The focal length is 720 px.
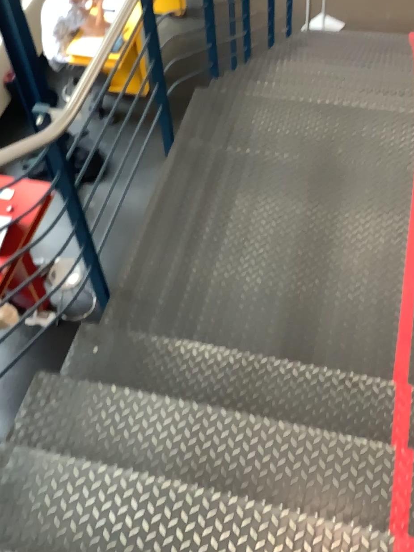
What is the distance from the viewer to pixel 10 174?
84.2 inches

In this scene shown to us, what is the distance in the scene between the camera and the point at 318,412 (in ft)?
7.66

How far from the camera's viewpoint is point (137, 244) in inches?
118

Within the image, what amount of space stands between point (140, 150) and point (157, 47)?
1.56 ft

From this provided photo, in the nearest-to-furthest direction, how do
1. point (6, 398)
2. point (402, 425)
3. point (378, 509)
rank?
1. point (402, 425)
2. point (378, 509)
3. point (6, 398)

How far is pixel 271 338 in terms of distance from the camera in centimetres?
268

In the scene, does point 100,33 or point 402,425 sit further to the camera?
point 100,33

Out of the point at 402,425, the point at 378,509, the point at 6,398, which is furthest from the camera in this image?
the point at 6,398

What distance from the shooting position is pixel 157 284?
2.85 meters

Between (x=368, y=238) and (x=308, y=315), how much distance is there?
46 centimetres

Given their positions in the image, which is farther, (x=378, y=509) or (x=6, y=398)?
(x=6, y=398)

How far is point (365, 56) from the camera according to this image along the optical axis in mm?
4266

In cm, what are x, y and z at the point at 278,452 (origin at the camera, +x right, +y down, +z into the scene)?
(20, 50, 210)

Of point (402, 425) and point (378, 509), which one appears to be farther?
point (378, 509)

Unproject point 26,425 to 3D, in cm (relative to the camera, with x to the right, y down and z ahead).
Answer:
(-53, 44, 215)

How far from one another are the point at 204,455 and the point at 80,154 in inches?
42.6

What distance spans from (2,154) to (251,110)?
1.90 metres

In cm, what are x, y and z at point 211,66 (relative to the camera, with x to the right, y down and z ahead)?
(2, -115, 386)

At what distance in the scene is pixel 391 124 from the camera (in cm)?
337

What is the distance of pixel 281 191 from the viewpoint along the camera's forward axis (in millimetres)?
3127

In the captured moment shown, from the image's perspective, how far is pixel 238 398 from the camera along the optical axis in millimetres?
2354

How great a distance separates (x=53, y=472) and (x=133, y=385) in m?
0.48

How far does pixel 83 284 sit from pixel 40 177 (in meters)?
0.51
